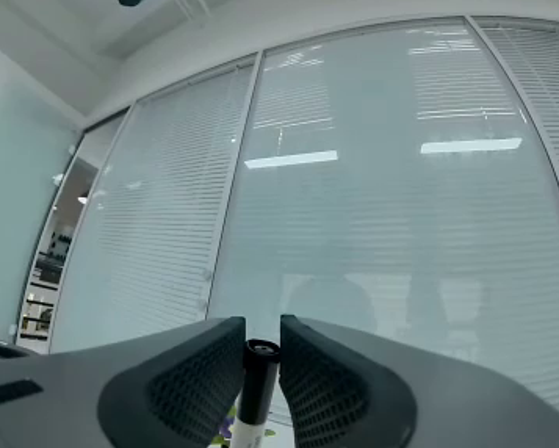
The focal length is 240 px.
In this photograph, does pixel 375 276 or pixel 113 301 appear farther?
pixel 113 301

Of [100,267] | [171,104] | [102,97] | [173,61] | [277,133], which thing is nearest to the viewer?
[277,133]

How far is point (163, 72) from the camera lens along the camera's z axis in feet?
4.820

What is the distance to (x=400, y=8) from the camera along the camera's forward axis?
86.6 cm

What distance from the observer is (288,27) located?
1102 millimetres

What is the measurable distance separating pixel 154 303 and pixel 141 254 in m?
0.225

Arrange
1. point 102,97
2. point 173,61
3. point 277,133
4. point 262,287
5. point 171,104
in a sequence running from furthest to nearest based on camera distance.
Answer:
point 102,97 > point 173,61 > point 171,104 > point 277,133 > point 262,287

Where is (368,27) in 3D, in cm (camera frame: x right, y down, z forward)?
(45.3, -93.8, 89.5)

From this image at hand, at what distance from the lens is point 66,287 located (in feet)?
3.398

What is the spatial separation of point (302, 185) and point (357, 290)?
35.9 centimetres

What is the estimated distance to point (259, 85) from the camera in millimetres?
1017

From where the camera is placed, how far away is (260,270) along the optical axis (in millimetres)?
711

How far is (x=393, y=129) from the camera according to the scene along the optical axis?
0.703 metres

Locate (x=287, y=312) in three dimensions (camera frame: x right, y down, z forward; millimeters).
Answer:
(23, 246, 644)

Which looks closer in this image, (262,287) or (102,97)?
(262,287)

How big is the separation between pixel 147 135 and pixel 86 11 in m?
2.128

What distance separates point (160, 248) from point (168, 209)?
0.171m

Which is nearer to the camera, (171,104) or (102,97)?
(171,104)

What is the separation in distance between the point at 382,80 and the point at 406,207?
52.7 centimetres

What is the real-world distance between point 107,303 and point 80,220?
2.221 ft

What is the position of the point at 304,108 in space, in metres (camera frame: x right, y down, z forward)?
(0.104, -0.451, 0.865)

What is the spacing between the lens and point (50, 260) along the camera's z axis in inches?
61.53

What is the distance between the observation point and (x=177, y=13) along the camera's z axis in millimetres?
1718
